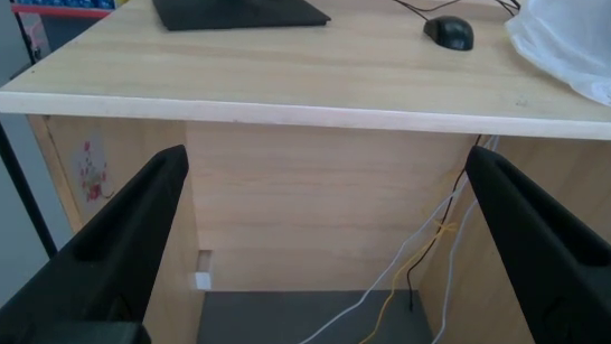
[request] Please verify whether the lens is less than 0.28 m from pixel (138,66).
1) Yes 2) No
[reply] 2
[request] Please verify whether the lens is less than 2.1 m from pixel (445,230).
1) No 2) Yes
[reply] 2
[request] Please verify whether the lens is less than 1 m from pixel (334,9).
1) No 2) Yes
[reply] 2
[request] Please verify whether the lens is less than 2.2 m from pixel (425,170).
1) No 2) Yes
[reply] 2
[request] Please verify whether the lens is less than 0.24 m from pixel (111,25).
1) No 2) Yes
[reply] 1
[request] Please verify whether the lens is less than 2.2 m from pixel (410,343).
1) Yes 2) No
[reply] 1
